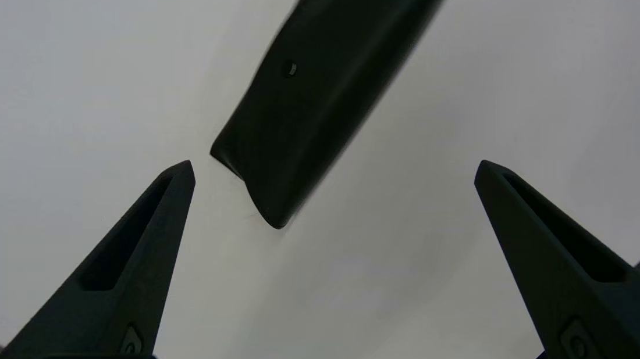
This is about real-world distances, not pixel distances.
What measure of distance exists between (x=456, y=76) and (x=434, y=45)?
23 millimetres

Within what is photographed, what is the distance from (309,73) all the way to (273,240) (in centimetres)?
12.8

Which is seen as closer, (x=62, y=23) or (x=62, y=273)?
(x=62, y=23)

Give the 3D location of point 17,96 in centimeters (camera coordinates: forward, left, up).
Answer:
(26.9, 22.2, 6.1)

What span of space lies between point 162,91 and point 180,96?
0.52 inches

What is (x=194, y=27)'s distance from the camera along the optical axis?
240mm

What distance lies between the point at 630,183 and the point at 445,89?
5.07 inches

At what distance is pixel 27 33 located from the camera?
255mm

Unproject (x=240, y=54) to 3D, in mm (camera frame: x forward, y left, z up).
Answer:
(242, 52, 80)

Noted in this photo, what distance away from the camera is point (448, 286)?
0.269 meters

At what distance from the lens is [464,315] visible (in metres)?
0.274

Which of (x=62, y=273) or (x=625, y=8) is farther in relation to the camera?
(x=62, y=273)

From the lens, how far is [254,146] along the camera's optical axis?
0.231 m

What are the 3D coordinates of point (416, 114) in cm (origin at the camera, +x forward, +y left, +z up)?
(23.9, -6.0, 4.1)

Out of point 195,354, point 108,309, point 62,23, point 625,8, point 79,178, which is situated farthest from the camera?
point 195,354

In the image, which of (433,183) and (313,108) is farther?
(433,183)

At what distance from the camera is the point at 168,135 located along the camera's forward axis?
0.263 meters

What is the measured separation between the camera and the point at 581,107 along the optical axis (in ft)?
0.741

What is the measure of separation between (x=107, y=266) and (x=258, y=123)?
15.6cm

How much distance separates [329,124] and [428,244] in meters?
0.116

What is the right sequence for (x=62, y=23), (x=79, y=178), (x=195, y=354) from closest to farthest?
(x=62, y=23) < (x=79, y=178) < (x=195, y=354)

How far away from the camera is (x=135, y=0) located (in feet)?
0.786

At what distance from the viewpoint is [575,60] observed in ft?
0.720
